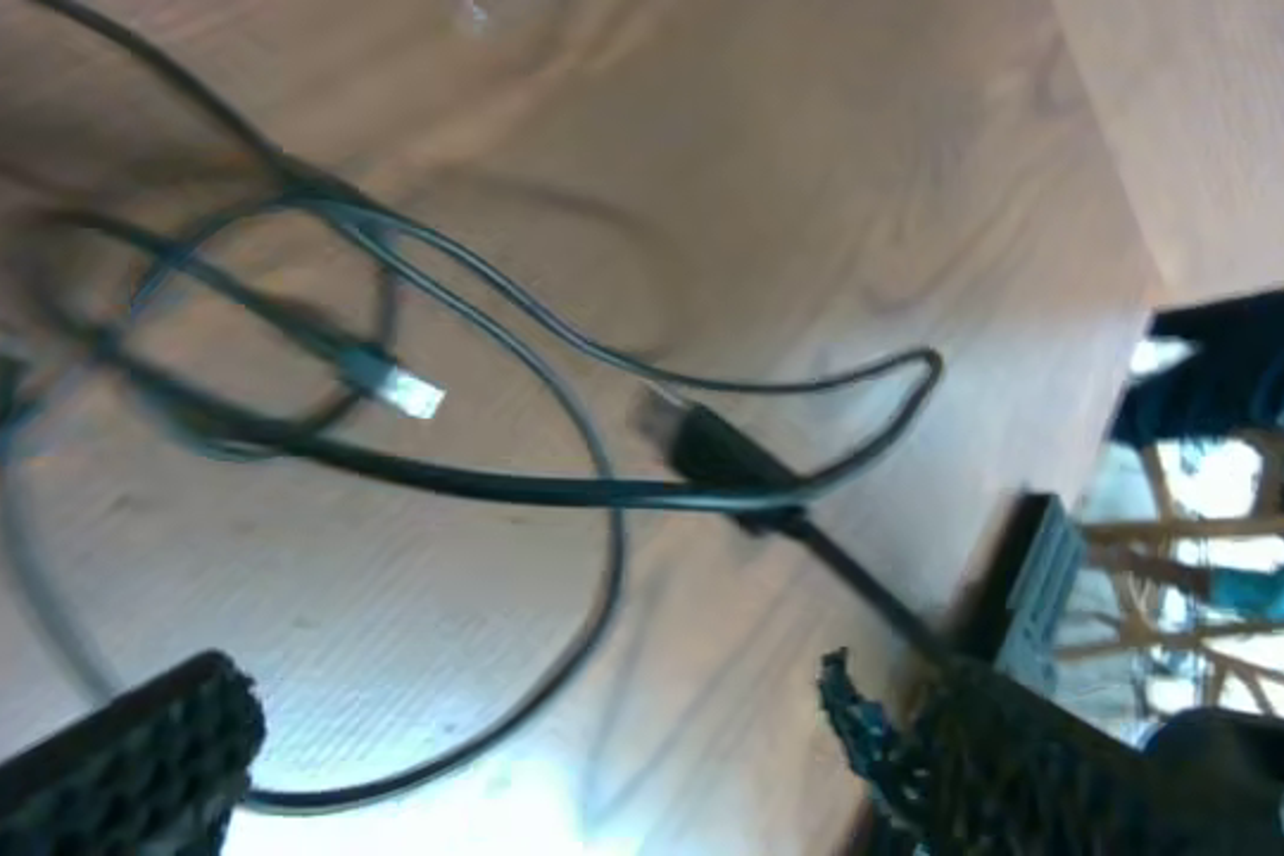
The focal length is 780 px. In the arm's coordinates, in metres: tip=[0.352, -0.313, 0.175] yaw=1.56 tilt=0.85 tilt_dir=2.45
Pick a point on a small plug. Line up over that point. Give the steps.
Small plug: pixel (405, 388)
Where the gripper would land: (249, 611)
Offset right in the picture ≈ 0.046 m
Offset up in the picture ≈ 0.078 m
Picture right, in the arm's axes = (cos(yaw), sin(yaw)) = (cos(1.56), sin(1.56)) = (0.011, 1.000)
Picture up, in the arm's axes = (-sin(yaw), cos(yaw)) = (-1.000, 0.011)
Move = offset right × picture right + offset up × picture up = 0.046 × (0.011, 1.000) + 0.078 × (-1.000, 0.011) = (-0.077, 0.047) m
New position = tip + move = (0.352, -0.313) + (-0.077, 0.047) = (0.275, -0.266) m
Length of the move = √((-0.077)² + 0.047²) = 0.090 m
Already lined up (within 0.02 m)? 0.090 ≥ 0.02, so no
